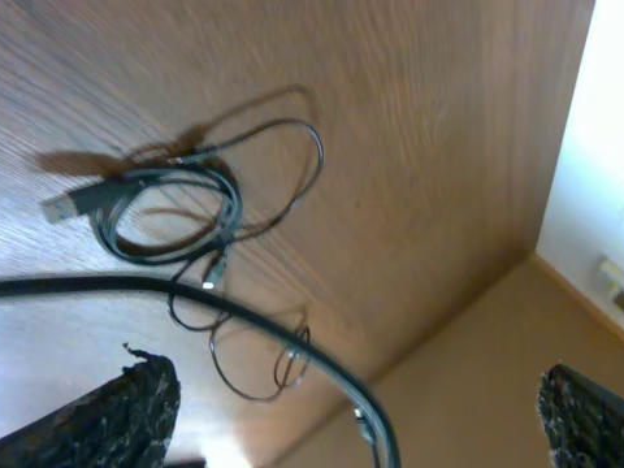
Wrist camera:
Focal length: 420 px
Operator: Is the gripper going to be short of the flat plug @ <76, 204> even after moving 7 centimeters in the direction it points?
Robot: yes
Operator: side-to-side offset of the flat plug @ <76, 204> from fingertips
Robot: left 15.5 centimeters
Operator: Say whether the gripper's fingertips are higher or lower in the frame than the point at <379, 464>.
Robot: higher
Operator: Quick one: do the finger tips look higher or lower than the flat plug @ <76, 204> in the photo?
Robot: lower
